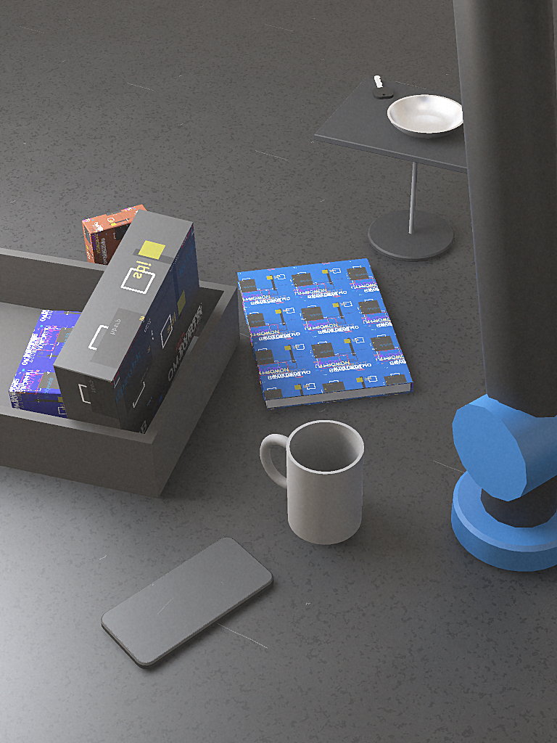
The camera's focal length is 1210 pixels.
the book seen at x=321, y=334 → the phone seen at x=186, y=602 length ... 39.6 cm
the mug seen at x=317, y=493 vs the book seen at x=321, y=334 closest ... the mug
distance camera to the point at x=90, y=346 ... 112.6 cm
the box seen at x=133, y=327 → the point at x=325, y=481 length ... 23.1 cm
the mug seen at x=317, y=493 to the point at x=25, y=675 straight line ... 30.1 cm
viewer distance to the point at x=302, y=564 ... 113.0 cm
